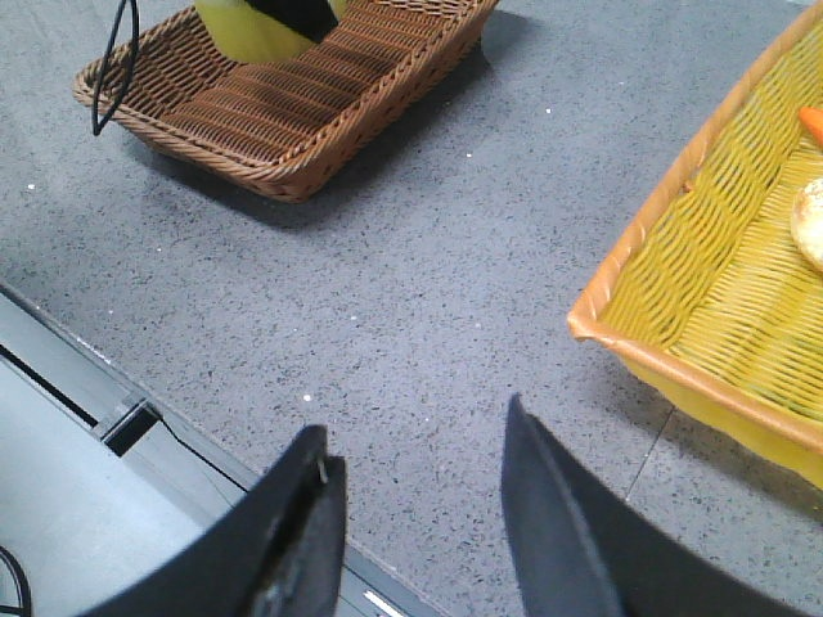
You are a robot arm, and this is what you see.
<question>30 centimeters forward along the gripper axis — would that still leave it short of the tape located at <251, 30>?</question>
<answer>yes</answer>
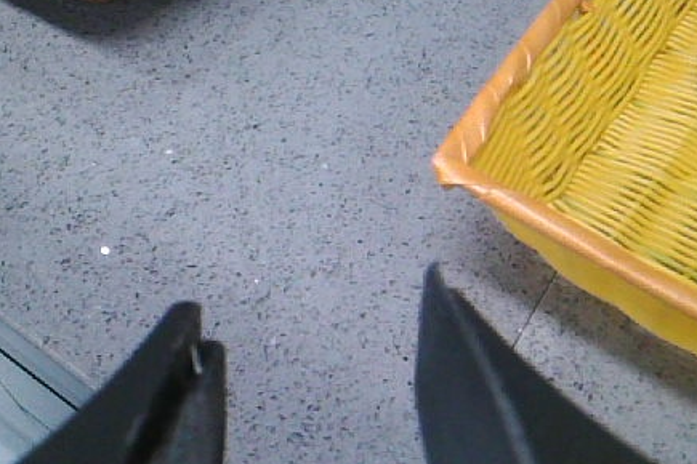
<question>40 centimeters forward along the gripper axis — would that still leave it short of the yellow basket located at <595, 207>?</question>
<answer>no</answer>
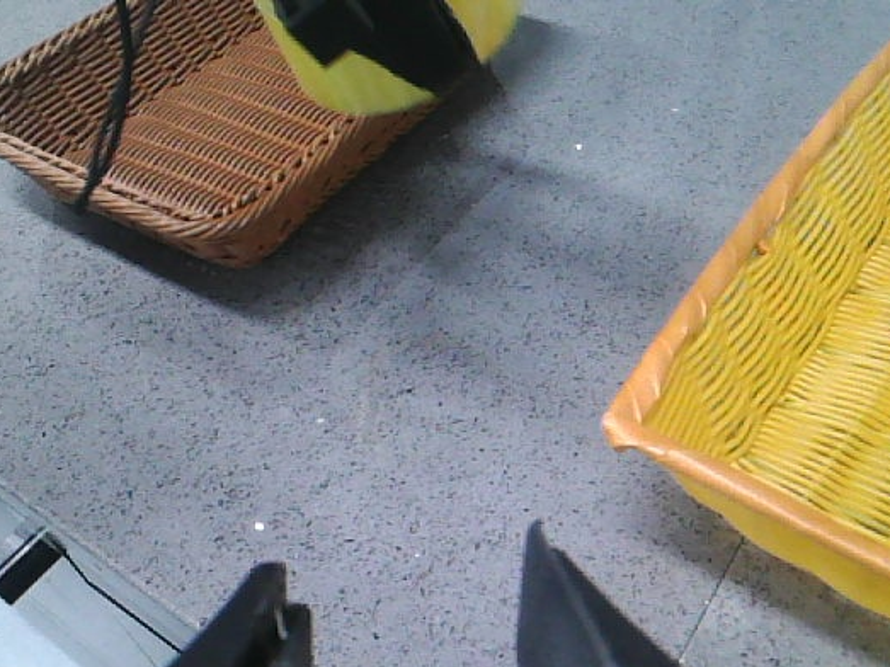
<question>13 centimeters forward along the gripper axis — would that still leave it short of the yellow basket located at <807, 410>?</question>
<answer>yes</answer>
